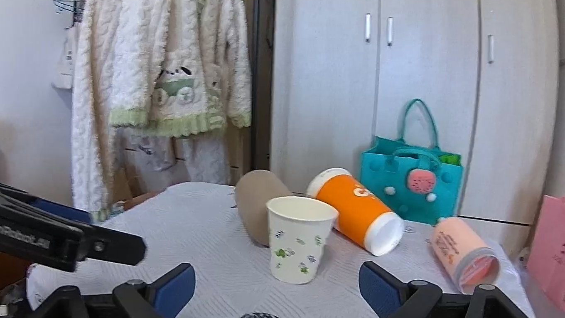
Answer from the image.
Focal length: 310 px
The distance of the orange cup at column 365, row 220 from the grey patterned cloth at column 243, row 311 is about 195 mm.
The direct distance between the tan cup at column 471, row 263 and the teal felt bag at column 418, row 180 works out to 524 mm.
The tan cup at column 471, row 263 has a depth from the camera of 287 mm.
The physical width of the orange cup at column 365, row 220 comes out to 68 mm.
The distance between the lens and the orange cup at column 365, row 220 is 382 mm.
